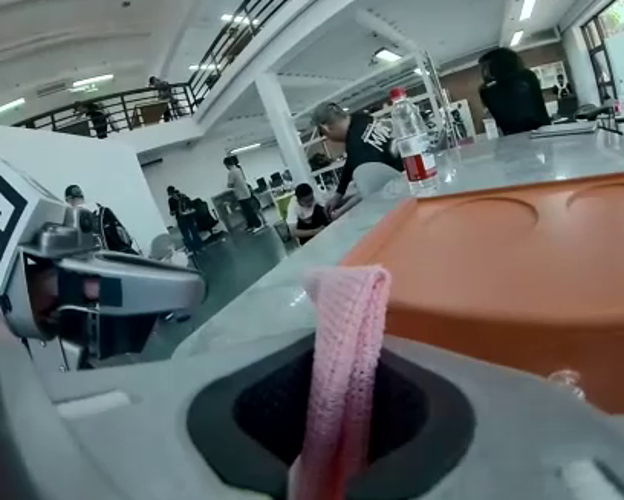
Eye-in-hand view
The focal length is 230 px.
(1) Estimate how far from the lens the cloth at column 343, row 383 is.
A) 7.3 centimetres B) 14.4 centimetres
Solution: A
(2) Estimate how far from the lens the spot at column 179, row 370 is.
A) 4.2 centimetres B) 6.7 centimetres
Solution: B
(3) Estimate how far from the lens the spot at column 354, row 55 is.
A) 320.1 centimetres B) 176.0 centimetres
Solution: A
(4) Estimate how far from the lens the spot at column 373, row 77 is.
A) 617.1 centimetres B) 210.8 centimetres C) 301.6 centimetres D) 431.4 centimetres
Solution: B
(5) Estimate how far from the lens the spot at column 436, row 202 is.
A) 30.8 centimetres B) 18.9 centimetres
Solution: B
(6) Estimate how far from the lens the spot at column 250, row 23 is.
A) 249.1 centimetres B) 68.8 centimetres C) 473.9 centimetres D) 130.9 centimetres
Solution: A
